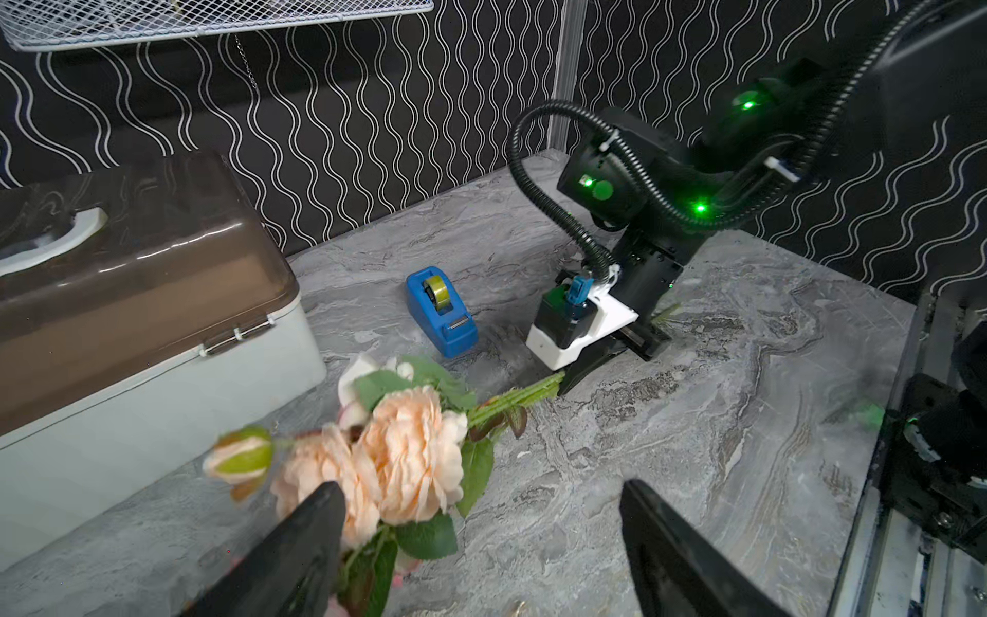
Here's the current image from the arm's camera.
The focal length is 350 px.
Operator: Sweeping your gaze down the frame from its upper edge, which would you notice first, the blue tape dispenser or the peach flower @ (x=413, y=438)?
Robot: The blue tape dispenser
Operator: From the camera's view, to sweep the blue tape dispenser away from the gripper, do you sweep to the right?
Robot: No
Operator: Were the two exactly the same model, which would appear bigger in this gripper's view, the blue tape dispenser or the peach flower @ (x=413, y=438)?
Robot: The peach flower
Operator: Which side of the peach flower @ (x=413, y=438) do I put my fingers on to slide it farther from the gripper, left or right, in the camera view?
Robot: Right
